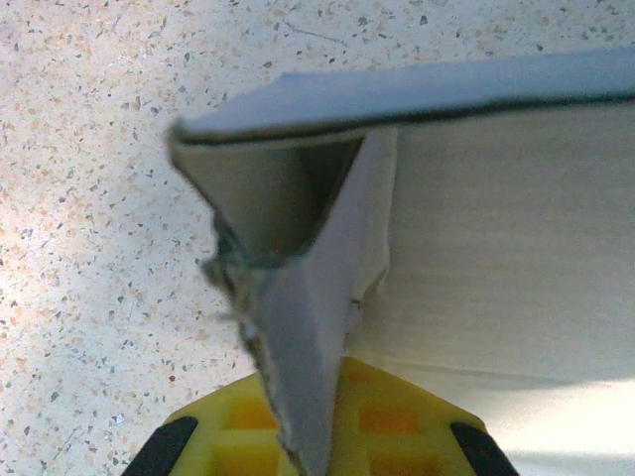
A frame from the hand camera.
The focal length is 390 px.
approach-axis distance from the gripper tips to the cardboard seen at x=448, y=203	5.0 cm
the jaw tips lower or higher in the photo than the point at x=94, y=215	lower
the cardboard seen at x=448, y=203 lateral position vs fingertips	4.1 cm right
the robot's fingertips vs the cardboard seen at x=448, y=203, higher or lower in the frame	lower
